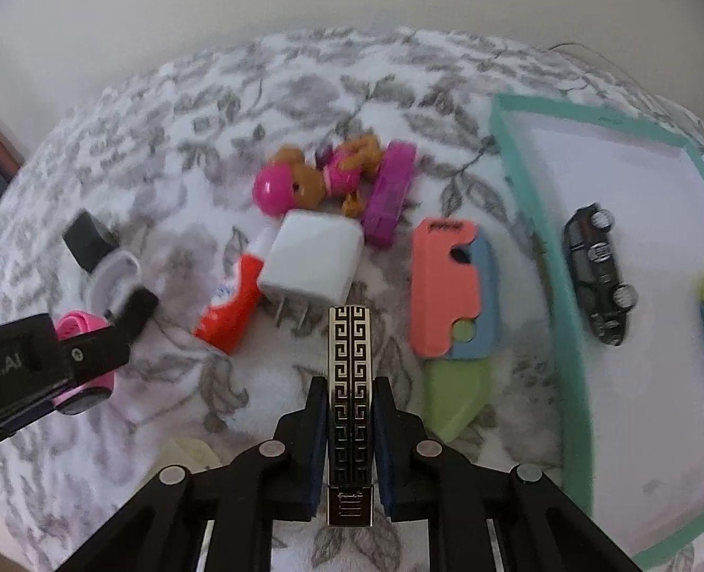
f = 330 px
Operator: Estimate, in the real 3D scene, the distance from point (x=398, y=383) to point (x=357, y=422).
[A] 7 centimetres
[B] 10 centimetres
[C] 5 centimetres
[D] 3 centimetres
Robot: C
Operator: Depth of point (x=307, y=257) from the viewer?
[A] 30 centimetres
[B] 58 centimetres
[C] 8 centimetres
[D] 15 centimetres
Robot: D
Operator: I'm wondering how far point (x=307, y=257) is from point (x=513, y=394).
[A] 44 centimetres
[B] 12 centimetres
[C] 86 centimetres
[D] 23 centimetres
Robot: B
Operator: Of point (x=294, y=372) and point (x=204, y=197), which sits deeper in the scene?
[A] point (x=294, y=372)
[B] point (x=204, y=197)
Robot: B
